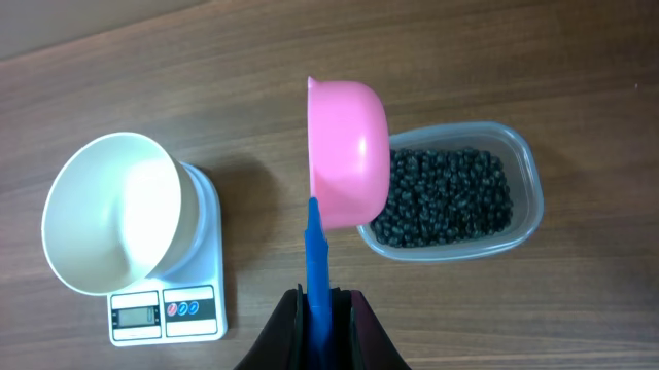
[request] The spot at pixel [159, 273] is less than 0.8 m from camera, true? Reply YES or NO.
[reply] YES.
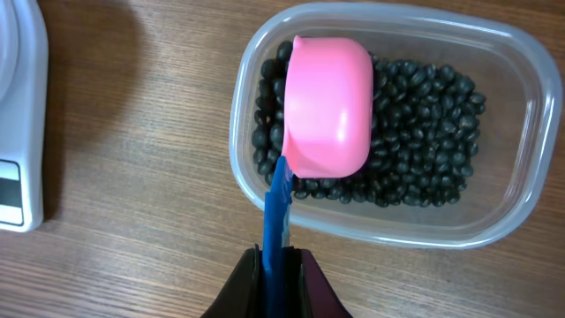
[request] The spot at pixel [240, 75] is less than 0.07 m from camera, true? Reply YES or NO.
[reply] NO.
